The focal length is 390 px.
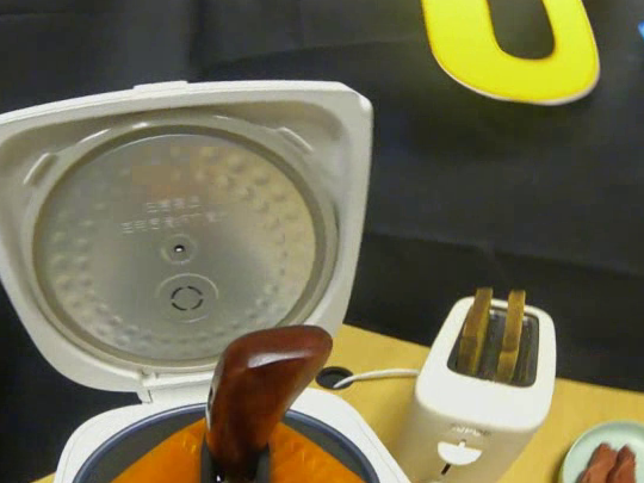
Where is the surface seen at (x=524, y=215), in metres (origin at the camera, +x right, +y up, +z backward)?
(0.327, 0.049, -0.549)

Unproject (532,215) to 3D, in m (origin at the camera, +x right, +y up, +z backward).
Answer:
(0.340, 0.049, -0.542)

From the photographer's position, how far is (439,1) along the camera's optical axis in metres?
0.51

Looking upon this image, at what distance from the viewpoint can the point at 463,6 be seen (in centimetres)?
49.3

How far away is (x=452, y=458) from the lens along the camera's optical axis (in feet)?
0.85

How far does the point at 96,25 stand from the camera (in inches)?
24.38

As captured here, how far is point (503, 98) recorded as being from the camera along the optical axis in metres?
0.52

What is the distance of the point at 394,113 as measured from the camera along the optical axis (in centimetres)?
60.2

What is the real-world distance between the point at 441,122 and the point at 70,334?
591 millimetres

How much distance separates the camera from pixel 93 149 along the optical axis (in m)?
0.17

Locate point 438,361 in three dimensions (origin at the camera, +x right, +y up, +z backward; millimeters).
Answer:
(110, -119, -320)

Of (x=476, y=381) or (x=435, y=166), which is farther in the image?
(x=435, y=166)

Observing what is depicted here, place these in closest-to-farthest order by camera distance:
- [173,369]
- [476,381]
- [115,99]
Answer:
[115,99] → [173,369] → [476,381]

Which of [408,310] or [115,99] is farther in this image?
[408,310]

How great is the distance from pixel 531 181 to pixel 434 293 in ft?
0.89

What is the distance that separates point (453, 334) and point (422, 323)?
31.3cm

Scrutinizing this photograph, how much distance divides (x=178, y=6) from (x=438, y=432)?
99.4 centimetres

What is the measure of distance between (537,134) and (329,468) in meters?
0.59

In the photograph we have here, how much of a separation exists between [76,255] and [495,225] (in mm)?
575

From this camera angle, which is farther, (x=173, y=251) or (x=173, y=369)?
(x=173, y=369)

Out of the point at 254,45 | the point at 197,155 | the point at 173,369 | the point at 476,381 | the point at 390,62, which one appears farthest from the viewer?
the point at 254,45

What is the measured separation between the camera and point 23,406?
0.62 metres

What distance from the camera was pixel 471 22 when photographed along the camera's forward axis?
0.50 metres
